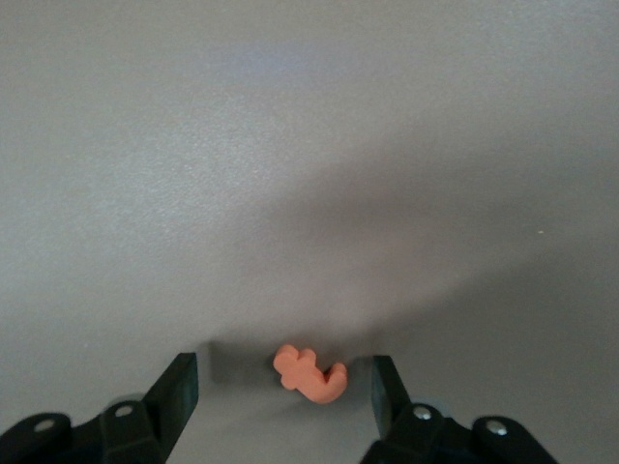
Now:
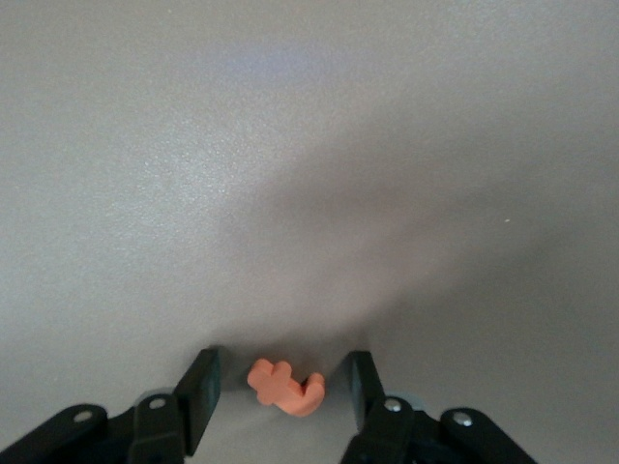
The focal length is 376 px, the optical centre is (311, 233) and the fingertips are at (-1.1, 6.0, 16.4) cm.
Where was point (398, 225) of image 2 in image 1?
[418, 235]
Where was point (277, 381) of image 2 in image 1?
[302, 367]
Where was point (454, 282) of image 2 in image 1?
[476, 289]
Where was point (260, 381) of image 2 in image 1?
[285, 365]
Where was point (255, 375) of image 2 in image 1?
[281, 359]
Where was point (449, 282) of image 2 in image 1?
[471, 289]
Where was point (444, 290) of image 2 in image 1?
[466, 296]
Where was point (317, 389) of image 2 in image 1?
[340, 378]
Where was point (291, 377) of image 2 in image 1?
[315, 365]
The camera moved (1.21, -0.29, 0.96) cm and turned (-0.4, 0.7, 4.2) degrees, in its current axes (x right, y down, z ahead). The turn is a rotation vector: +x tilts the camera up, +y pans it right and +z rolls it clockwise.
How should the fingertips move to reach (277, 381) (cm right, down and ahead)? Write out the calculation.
Same point in image 1: (302, 367)
Lens distortion: small
With the camera's turn undone = (302, 367) rotated by (0.4, -0.7, -4.2) degrees = (307, 365)
Disparity in x = 307 - 277 = 30 px
Pixels from centre = 307 - 311 = -4 px
Depth = (focal length * move right - pixels from centre * move ahead) / disparity = (376 * 1.21 - (-4) * 0.96) / 30 = (454.96 - (-3.84)) / 30 = 458.8 / 30 = 15.3 cm
Right of the camera = (x - centre x) * depth / focal length = (277 - 311) * 15.3 / 376 = -1.4 cm
Down from the camera = (y - centre y) * depth / focal length = (381 - 233) * 15.3 / 376 = 6.0 cm
Offset = (right, down, depth) - fingertips = (-1.4, 6.0, 15.3) - (-1.1, 6.0, 16.4) = (-0.3, 0.0, -1.1) cm
Between the fingers? yes
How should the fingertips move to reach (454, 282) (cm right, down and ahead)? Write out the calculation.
Same point in image 1: (476, 289)
Lens distortion: small
With the camera's turn undone = (476, 289) rotated by (0.4, -0.7, -4.2) degrees = (474, 274)
Disparity in x = 474 - 454 = 20 px
Pixels from centre = 474 - 311 = 163 px
Depth = (focal length * move right - pixels from centre * move ahead) / disparity = (376 * 1.21 - 163 * 0.96) / 20 = (454.96 - 156.48) / 20 = 298.48 / 20 = 14.9 cm
Right of the camera = (x - centre x) * depth / focal length = (454 - 311) * 14.9 / 376 = 5.7 cm
Down from the camera = (y - centre y) * depth / focal length = (282 - 233) * 14.9 / 376 = 1.9 cm
Offset = (right, down, depth) - fingertips = (5.7, 1.9, 14.9) - (-1.1, 6.0, 16.4) = (6.8, -4.1, -1.5) cm
Between the fingers? no
